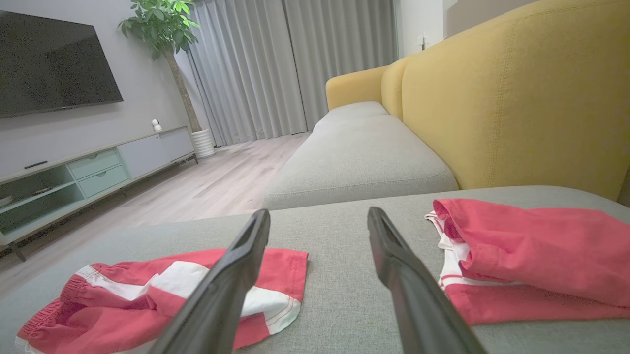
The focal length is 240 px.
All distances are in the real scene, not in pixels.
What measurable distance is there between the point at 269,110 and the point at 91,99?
7.345 feet

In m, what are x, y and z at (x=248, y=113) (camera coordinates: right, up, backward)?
(-1.086, 1.366, -3.958)

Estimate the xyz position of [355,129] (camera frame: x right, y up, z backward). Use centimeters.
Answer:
(20.0, 33.8, -121.1)

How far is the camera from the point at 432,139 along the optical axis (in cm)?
88.1

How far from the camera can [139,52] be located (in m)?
2.815

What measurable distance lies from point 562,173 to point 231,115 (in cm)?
422.5

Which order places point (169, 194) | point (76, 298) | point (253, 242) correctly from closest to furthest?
point (253, 242) → point (76, 298) → point (169, 194)

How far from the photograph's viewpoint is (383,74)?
2558mm

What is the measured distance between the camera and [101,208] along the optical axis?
2.154 metres

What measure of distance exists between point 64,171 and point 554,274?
2.574 m

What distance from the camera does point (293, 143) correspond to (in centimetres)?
318.2

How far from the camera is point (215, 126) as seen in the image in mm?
4135

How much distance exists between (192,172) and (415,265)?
3059mm

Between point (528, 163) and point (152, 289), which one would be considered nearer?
point (152, 289)

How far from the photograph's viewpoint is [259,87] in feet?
12.326

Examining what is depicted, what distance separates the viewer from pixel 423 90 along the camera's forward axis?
98.6 cm

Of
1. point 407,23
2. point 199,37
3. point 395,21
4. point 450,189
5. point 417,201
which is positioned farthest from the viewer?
point 199,37

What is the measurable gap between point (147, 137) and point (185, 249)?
2.581 meters

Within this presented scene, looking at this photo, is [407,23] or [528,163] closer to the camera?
[528,163]

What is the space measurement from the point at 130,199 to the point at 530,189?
2800 mm

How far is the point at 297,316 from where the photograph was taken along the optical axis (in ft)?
0.806

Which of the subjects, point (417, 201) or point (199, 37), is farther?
point (199, 37)

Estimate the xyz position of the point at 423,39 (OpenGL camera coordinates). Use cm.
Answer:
(90.2, 131.9, -198.7)
